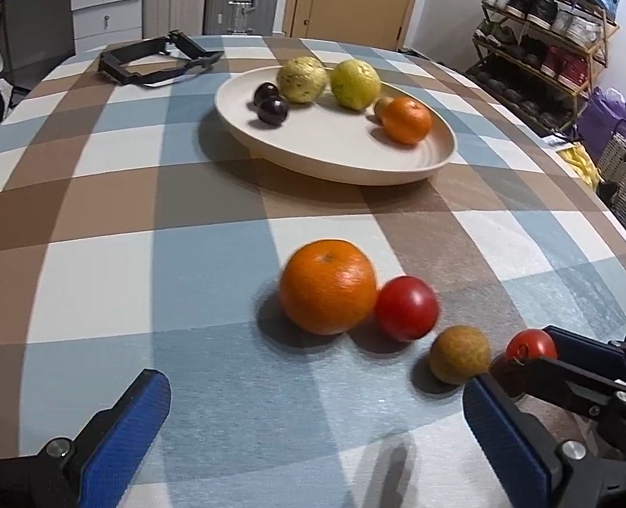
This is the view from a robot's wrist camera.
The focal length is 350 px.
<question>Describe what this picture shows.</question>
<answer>A gripper with blue pads reaches over a checked tablecloth where a row of round fruits sits in front of a pale plate holding more fruit.</answer>
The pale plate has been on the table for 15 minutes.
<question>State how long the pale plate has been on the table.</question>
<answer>The pale plate has been on the table for 15 minutes.</answer>
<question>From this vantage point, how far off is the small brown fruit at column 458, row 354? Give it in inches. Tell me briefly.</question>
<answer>Close to 6.1 in.</answer>
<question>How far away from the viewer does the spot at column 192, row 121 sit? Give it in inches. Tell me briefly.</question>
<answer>It's roughly 12.2 in from the lens.</answer>
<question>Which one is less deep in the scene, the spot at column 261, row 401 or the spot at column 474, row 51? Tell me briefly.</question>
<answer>That would be the spot at column 261, row 401.</answer>
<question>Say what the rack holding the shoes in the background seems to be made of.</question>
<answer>It seems to have a metal frame.</answer>
